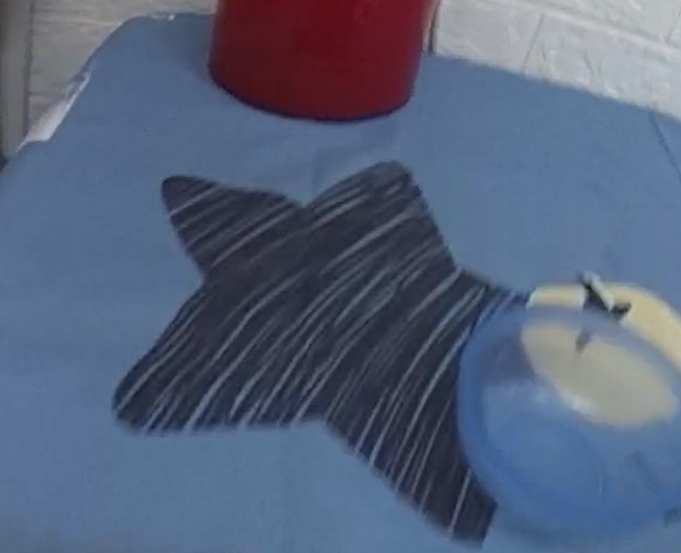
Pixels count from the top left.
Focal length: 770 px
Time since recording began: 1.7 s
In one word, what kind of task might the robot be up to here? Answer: Tidying
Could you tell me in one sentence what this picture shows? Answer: A blue cloth printed with a dark striped star covers a surface, with a red container at the back and a translucent blue bowl on the right.
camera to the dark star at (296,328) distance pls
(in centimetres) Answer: 33.7 centimeters.
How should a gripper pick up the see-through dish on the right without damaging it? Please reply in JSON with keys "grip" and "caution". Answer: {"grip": "pinch the rim gently", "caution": "use light force and keep it level, as it looks like thin plastic"}
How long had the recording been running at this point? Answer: 1.7 seconds
